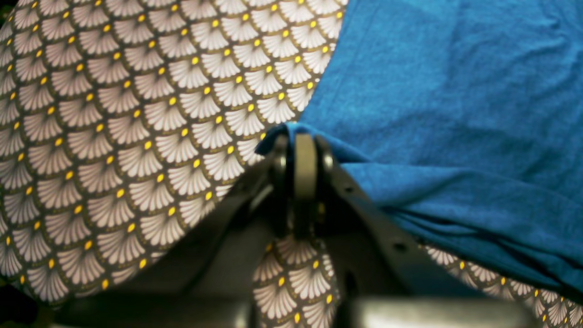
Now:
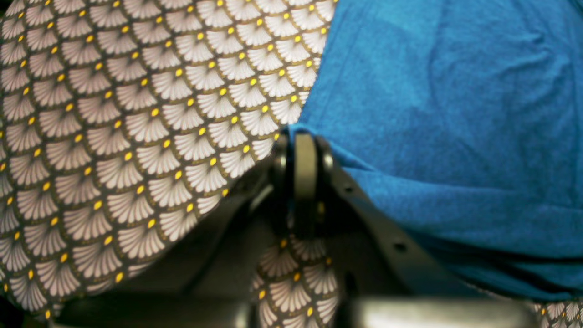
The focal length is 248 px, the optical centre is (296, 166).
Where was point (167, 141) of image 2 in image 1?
[186, 129]
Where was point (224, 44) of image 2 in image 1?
[239, 31]
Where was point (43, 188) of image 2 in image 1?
[68, 177]
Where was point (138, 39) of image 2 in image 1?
[154, 28]
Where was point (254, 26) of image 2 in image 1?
[269, 12]
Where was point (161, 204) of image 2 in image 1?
[182, 191]
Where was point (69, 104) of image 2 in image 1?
[89, 93]
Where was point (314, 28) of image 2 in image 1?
[329, 13]
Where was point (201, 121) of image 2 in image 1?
[218, 109]
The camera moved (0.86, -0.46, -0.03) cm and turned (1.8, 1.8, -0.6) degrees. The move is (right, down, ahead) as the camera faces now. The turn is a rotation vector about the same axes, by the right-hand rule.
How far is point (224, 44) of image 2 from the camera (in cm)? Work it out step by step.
Match in image 1: (239, 31)
Lens distortion: small
Without the rotation = (239, 31) rotated by (-1.8, -1.8, 0.6) degrees = (233, 39)
Disparity in x = 233 - 224 = 9 px, too small to triangulate
Depth ~ 22.5 cm
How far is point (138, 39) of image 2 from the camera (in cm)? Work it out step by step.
Match in image 1: (154, 28)
Lens distortion: small
Without the rotation = (154, 28) rotated by (-1.8, -1.8, 0.6) degrees = (147, 34)
Disparity in x = 147 - 138 = 9 px, too small to triangulate
Depth ~ 21.1 cm
